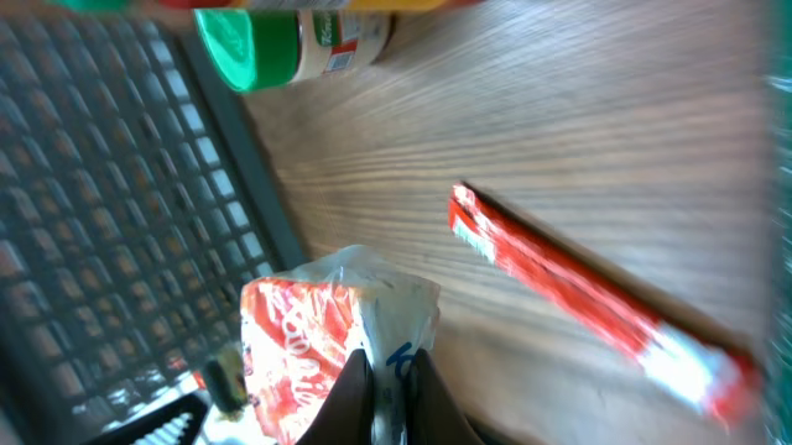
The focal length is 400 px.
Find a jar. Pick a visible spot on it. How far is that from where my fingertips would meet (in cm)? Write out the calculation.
Where the fingertips would meet: pixel (391, 368), depth ≈ 9.5 cm
Jar: pixel (274, 48), depth ≈ 18.2 cm
Forward = object depth − fingertip depth = 18.2 − 9.5 = 8.7 cm
Right of the fingertips ≈ -5.4 cm
Down from the fingertips ≈ -11.3 cm
Distance = √(forward² + right² + down²) = √(8.7² + (-5.4)² + (-11.3)²) = 15.2 cm
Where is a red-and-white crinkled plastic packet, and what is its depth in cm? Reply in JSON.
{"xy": [339, 307], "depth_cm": 9.4}
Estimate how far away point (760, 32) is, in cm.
11.5
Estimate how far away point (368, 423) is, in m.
0.073
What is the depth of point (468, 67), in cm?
19.6
